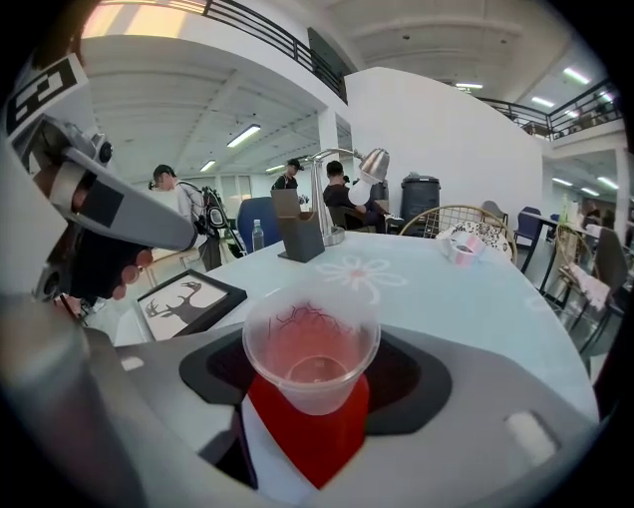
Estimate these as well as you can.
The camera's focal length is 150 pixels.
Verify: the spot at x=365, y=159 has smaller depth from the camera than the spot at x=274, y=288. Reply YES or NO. NO
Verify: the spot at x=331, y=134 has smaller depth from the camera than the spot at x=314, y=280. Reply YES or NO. NO
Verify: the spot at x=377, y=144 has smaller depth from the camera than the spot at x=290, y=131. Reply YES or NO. YES
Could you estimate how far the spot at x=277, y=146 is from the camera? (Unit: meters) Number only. 3.75
